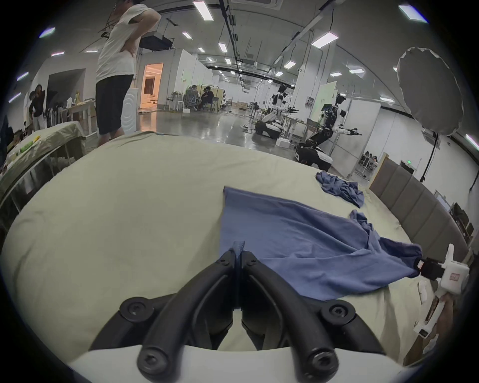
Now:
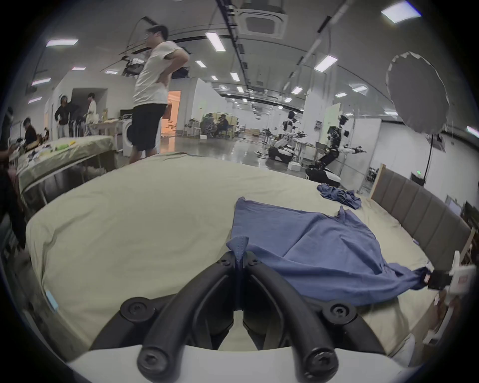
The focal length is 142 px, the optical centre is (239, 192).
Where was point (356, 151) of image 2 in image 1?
[351, 133]
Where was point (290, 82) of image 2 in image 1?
[282, 56]
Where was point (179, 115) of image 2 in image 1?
[161, 89]
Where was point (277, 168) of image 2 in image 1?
[264, 145]
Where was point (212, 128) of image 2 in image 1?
[196, 100]
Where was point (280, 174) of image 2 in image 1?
[271, 157]
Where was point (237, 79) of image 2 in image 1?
[225, 51]
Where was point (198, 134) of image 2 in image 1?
[181, 108]
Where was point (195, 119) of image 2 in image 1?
[178, 92]
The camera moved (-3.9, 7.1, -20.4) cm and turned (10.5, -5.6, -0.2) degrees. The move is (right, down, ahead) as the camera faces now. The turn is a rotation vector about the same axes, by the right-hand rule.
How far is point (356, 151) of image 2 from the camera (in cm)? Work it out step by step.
Match in image 1: (351, 133)
Lens distortion: too large to triangulate
Depth by eye ≈ 198.4 cm
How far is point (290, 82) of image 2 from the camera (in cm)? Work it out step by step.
Match in image 1: (282, 56)
Lens distortion: too large to triangulate
Depth by eye ≈ 554.8 cm
